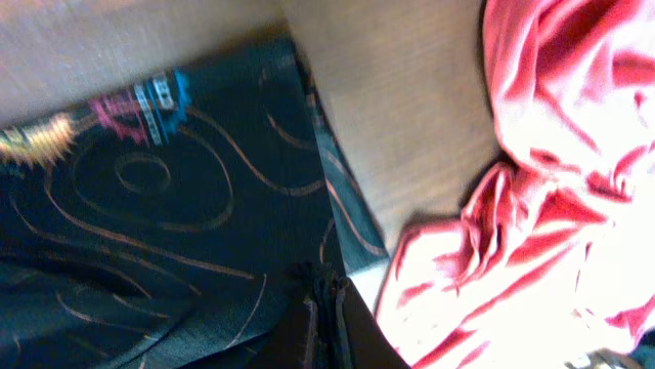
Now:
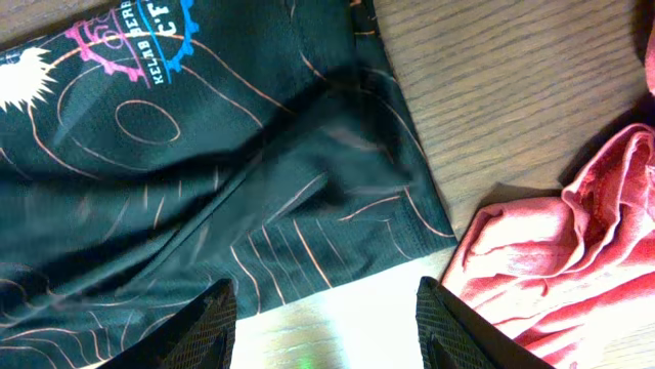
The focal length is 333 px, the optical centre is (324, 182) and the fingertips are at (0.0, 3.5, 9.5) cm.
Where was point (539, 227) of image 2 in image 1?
[447, 241]
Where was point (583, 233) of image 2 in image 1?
[478, 245]
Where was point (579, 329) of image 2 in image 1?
[488, 324]
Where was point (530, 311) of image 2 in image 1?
[451, 311]
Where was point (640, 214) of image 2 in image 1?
[511, 228]
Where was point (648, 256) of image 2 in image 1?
[523, 260]
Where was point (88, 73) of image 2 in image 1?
[104, 137]
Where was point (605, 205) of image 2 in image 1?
[488, 222]
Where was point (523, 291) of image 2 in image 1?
[442, 295]
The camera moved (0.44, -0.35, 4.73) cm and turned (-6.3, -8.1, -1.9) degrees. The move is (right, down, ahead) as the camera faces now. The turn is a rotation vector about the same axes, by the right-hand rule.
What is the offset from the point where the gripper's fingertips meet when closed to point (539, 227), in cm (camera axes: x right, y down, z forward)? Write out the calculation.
In image 1: (447, 241)
Lens distortion: small
Without the rotation = (447, 241) rotated by (6.3, 8.1, 1.9) degrees = (500, 211)
Parallax in x = 500 - 539 = -39 px
Pixels from centre = 500 - 324 = 176 px
Depth = (focal length * move right - pixels from centre * move ahead) / parallax = (333 * 0.44 - 176 * 4.73) / (-39) = (146.52 - 832.48) / (-39) = -685.96 / (-39) = 17.6 cm
Right of the camera = (x - centre x) * depth / focal length = (539 - 324) * 17.6 / 333 = 11.4 cm
Down from the camera = (y - centre y) * depth / focal length = (227 - 182) * 17.6 / 333 = 2.4 cm
From the fingertips = (right, down, depth) - fingertips = (11.4, 2.4, 17.6) - (0.0, 3.5, 9.5) = (11.4, -1.1, 8.1) cm
Between the fingers? no
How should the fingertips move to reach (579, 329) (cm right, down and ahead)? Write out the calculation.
In image 1: (488, 324)
Lens distortion: small
Without the rotation = (488, 324) rotated by (6.3, 8.1, 1.9) degrees = (538, 298)
Parallax in x = 538 - 579 = -41 px
Pixels from centre = 538 - 324 = 214 px
Depth = (focal length * move right - pixels from centre * move ahead) / parallax = (333 * 0.44 - 214 * 4.73) / (-41) = (146.52 - 1012.22) / (-41) = -865.7 / (-41) = 21.1 cm
Right of the camera ~ 16.4 cm
Down from the camera ~ 9.4 cm
From the fingertips = (right, down, depth) - fingertips = (16.4, 9.4, 21.1) - (0.0, 3.5, 9.5) = (16.4, 5.9, 11.6) cm
Between the fingers? no
